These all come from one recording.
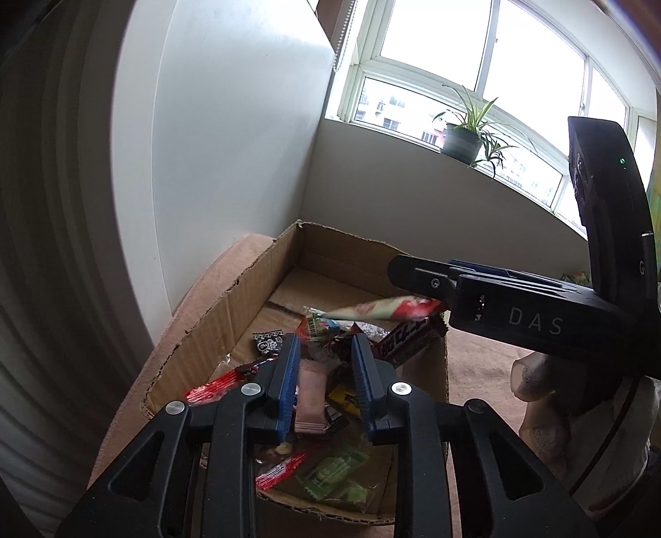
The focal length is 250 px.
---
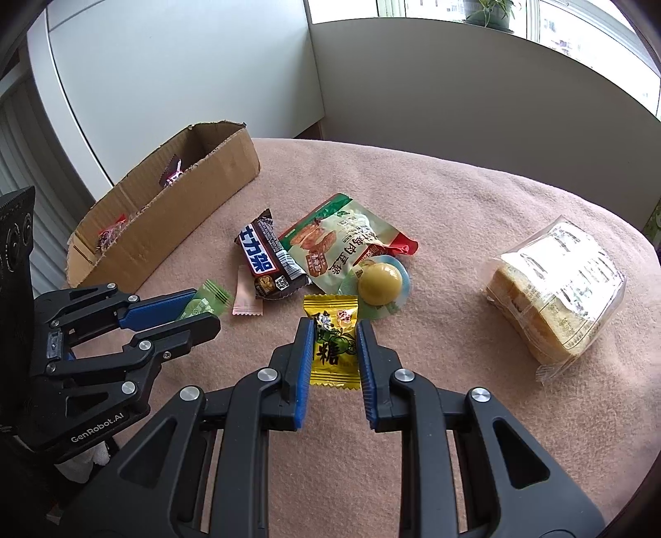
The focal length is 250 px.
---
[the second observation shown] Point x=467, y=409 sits 61 mm from the camera.
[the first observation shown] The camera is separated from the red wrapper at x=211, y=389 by 151 mm.
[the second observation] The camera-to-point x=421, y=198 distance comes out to 219 mm.
